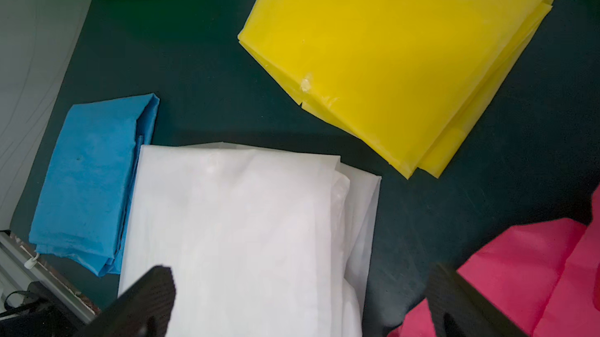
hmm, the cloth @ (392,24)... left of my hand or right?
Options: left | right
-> right
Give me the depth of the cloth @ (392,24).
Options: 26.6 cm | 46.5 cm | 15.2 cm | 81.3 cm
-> 26.6 cm
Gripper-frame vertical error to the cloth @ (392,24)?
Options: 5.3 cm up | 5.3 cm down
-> 5.3 cm up
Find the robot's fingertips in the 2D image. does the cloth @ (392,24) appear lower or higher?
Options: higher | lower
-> higher
